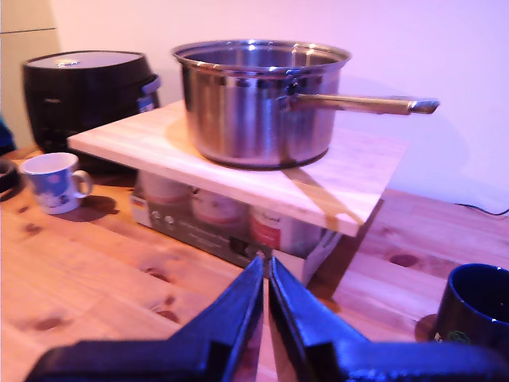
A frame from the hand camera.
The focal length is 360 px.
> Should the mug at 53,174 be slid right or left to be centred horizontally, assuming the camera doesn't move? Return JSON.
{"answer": "right"}
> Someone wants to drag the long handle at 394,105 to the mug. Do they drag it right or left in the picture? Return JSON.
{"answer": "left"}
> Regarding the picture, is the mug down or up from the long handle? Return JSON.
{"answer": "down"}
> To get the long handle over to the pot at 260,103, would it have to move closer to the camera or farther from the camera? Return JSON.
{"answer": "farther"}
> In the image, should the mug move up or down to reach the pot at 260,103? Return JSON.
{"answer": "up"}
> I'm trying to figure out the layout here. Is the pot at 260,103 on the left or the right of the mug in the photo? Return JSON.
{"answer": "right"}
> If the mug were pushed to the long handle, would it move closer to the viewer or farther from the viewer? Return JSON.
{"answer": "closer"}
